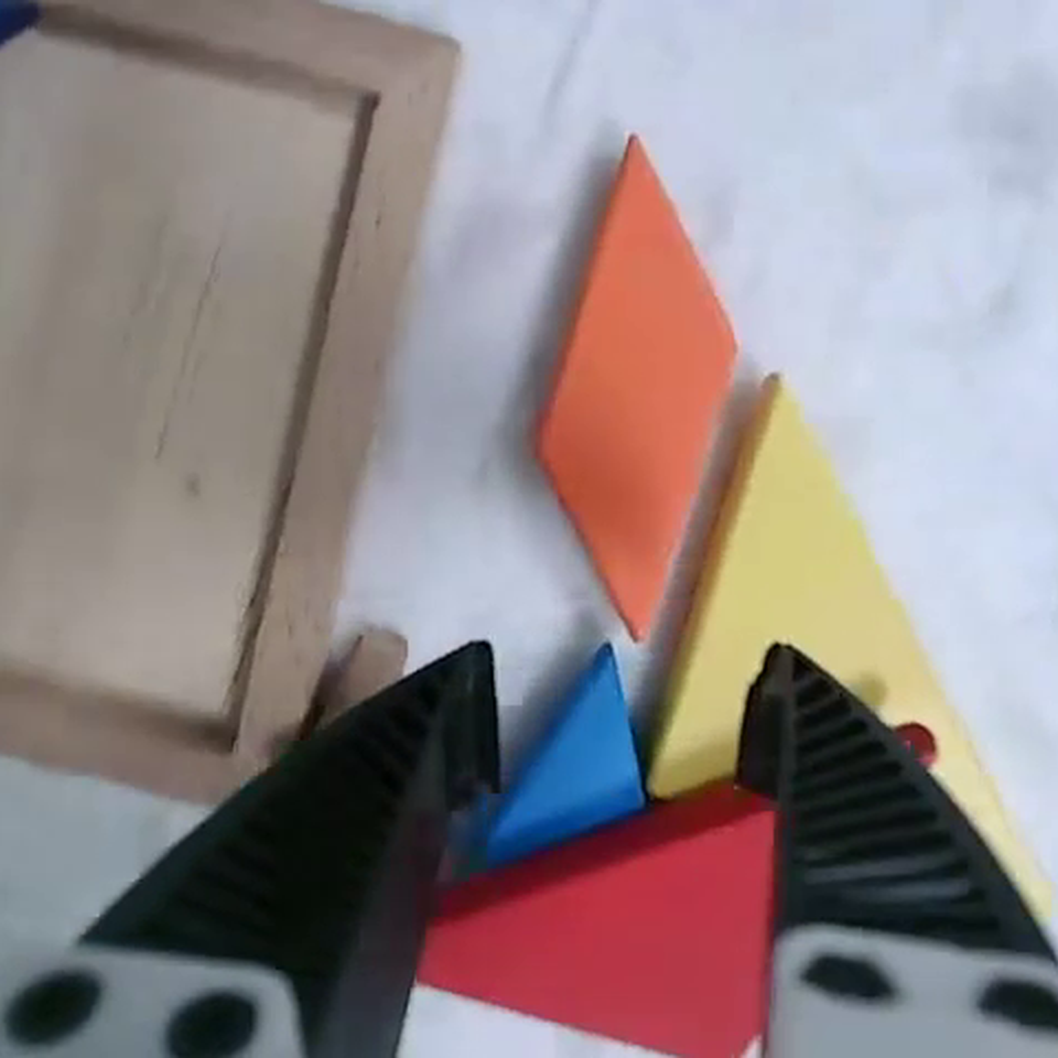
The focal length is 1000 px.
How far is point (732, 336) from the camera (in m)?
0.16
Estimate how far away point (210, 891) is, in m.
0.09
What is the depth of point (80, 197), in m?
0.16
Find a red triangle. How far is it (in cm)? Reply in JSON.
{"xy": [589, 937], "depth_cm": 16.0}
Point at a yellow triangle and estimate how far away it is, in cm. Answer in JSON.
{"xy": [799, 583], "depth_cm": 15.9}
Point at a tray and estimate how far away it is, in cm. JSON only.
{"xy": [373, 331], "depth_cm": 16.3}
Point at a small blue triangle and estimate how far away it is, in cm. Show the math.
Location: (565, 768)
Endpoints: (528, 751), (621, 818)
Size in pixels = √((621 - 528)² + (818 - 751)²) = 115 px
True size ≈ 1.9 cm
Depth = focal length · true size / size in pixels = 1000 · 1.9 / 115 = 16.5 cm
